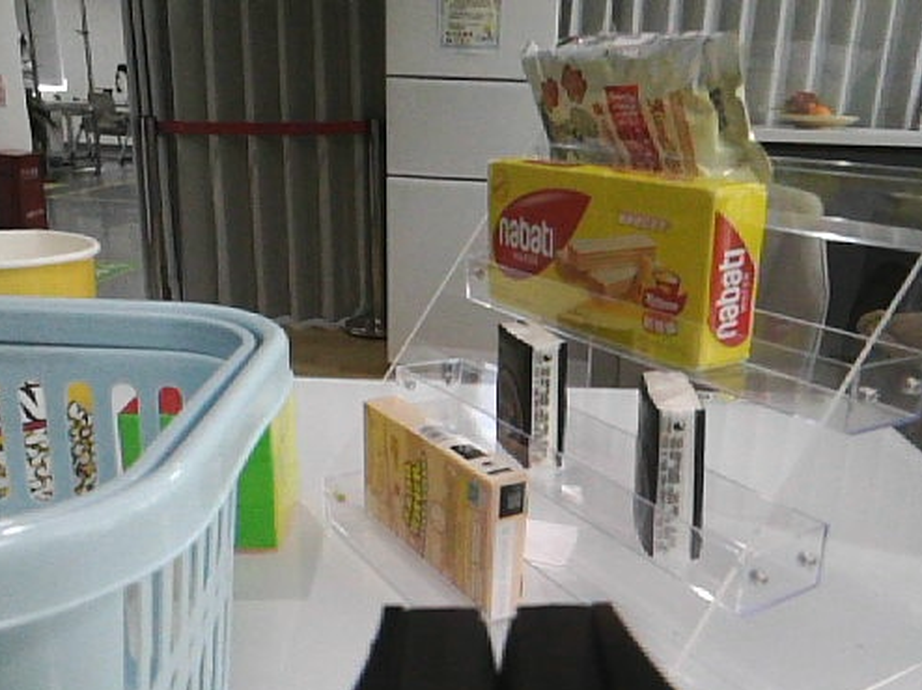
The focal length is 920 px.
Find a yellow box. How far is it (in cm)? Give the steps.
Location: (633, 260)
Endpoints: (612, 342), (630, 172)
Span in pixels = sqrt((630 - 612)^2 + (342 - 172)^2) = 171 px
Real span: about 9.2 cm
Distance from the camera = focal length * real span / span in pixels = 920 * 9.2 / 171 = 49.5 cm
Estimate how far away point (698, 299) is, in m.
0.457
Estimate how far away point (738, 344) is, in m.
0.473
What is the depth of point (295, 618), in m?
0.504
